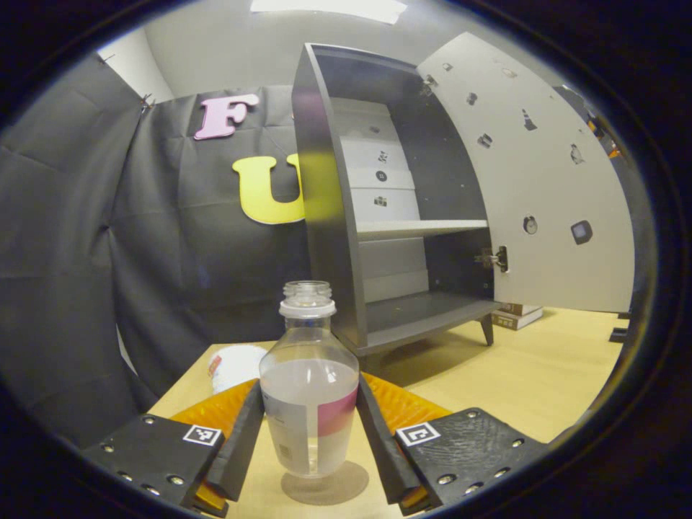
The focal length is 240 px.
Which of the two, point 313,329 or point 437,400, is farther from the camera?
point 437,400

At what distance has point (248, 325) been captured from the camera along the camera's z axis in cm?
71.6

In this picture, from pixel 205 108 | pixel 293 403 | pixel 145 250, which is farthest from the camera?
pixel 205 108

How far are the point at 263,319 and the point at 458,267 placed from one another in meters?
0.656

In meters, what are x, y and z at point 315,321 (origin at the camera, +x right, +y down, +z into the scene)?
(-0.016, 0.038, 0.120)

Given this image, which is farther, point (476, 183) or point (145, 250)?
point (145, 250)

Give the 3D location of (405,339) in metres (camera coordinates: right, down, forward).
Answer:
(0.108, 0.156, 0.369)

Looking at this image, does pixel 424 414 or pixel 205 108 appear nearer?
pixel 424 414

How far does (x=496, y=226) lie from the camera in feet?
1.461

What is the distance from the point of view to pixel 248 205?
0.728 meters

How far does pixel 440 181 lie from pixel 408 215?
17.3cm

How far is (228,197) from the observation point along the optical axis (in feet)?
2.344

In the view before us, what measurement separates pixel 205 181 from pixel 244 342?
69.1cm

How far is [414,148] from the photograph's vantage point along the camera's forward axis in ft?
2.266

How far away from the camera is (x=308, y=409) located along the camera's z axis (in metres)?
0.097

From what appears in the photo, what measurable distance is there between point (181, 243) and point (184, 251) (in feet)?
0.126

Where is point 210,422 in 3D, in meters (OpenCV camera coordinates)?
(-0.058, 0.087, 0.067)

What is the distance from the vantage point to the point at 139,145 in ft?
1.893

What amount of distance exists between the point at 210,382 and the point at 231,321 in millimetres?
321

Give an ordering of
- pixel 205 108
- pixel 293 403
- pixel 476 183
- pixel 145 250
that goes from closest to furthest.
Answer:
pixel 293 403, pixel 476 183, pixel 145 250, pixel 205 108

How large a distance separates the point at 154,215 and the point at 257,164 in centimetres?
44.8

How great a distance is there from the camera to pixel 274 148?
788mm

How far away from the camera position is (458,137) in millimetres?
483
